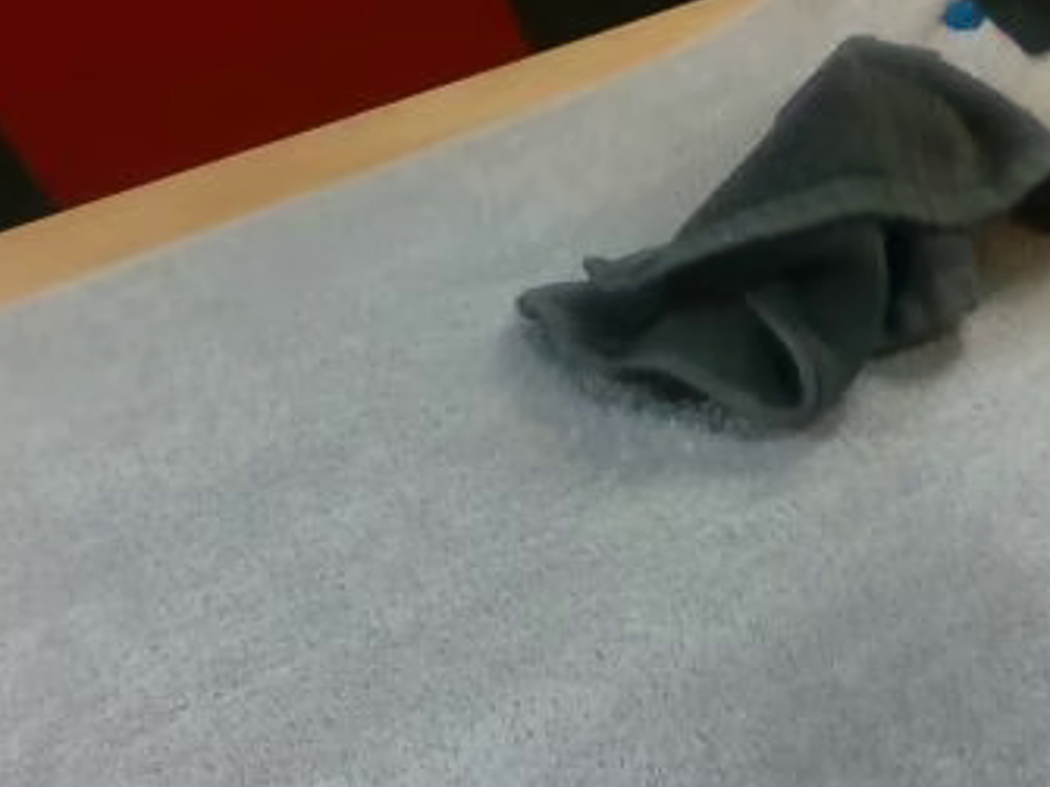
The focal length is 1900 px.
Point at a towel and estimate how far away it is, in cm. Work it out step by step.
Pixel: (829, 261)
Edge pixels: (743, 162), (890, 349)
Size in the image = √((890 - 743)² + (349 - 162)²) = 238 px
Real size ≈ 8.1 cm
Distance = focal length × real size / size in the image = 1900 × 8.1 / 238 = 64.7 cm
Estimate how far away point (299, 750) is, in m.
0.528
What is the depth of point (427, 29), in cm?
97.6
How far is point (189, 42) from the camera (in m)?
0.887
